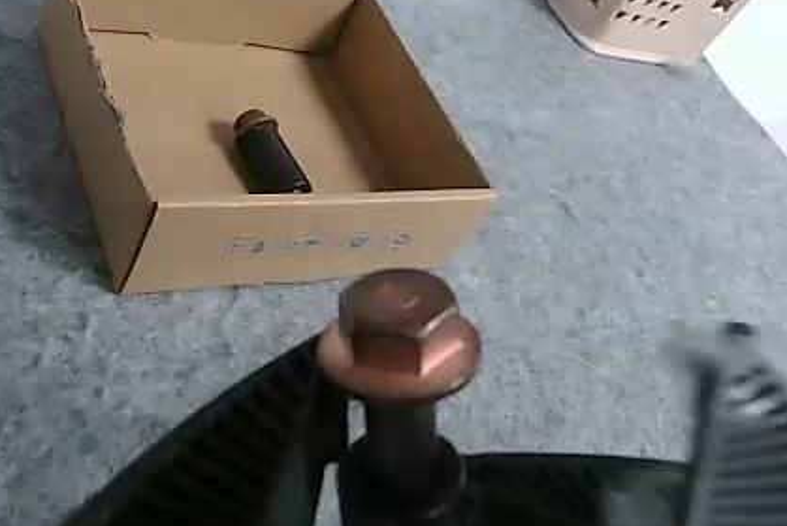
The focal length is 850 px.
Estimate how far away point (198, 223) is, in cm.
28.0
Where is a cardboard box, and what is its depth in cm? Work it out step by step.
Location: (166, 38)
Edges: (62, 112), (428, 86)
Size in the image = √((428 - 62)² + (112 - 86)²) = 367 px
True size ≈ 16.1 cm
Distance from the camera = focal length · true size / size in the image = 850 · 16.1 / 367 = 37.3 cm
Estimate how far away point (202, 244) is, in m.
0.29
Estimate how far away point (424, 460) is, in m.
0.11
